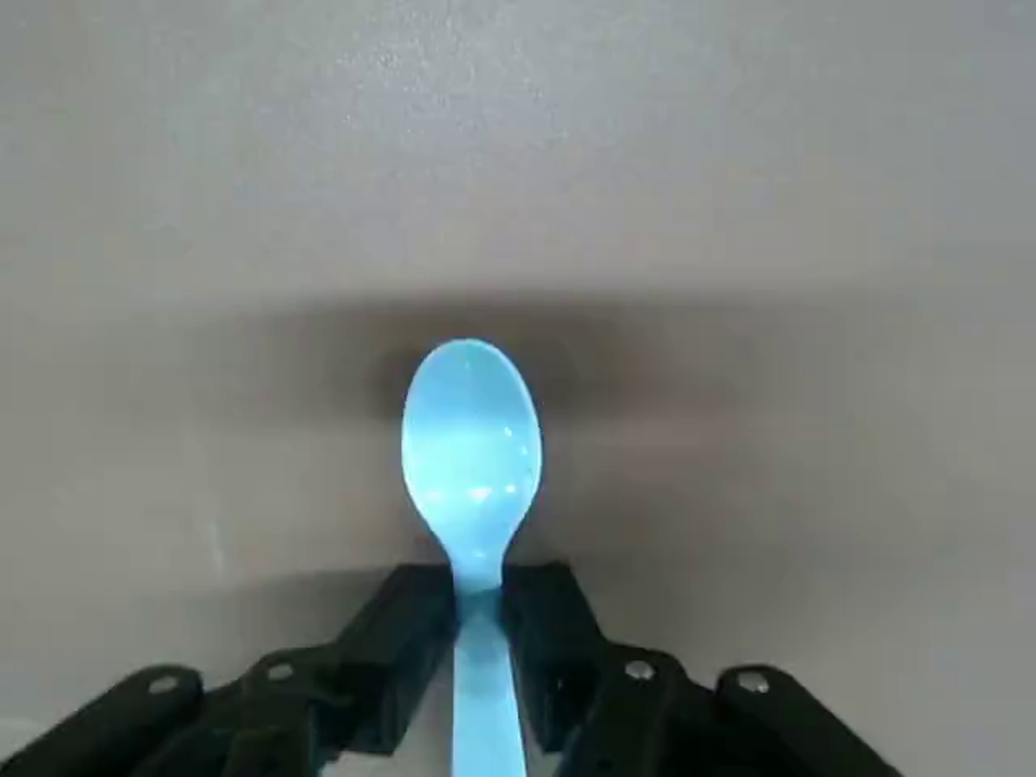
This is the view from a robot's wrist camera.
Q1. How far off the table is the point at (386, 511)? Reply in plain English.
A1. Relative to the table, the height of the point at (386, 511) is 0.0 centimetres.

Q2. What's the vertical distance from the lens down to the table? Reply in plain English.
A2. The lens's height over the table is 14.4 centimetres.

